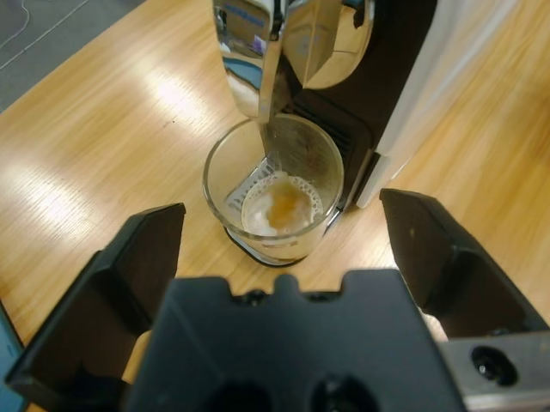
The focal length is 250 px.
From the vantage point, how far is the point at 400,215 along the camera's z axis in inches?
4.11

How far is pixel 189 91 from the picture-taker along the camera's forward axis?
0.296 metres

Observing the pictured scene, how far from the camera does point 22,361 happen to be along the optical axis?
1.95 inches

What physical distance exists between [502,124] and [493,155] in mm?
42

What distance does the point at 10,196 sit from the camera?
26.6 cm

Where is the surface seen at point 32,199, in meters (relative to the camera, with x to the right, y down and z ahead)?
(-0.261, -0.024, 0.263)

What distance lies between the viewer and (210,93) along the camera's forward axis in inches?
11.52

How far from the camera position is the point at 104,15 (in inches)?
58.80

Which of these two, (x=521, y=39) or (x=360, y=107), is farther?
(x=521, y=39)

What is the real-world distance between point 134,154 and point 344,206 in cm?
22.6

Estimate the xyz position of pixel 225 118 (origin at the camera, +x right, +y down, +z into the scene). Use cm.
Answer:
(-6.1, -11.5, 28.0)

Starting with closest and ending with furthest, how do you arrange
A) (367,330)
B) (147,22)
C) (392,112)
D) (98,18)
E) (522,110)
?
(367,330)
(392,112)
(522,110)
(147,22)
(98,18)

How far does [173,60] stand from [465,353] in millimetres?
389

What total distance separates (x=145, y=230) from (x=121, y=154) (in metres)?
0.236

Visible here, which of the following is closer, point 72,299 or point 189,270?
point 72,299

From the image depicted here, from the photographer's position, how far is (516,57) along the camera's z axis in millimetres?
280

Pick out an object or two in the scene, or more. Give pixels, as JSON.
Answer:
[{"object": "glass", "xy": [274, 184]}]

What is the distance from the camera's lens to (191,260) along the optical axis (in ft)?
0.751
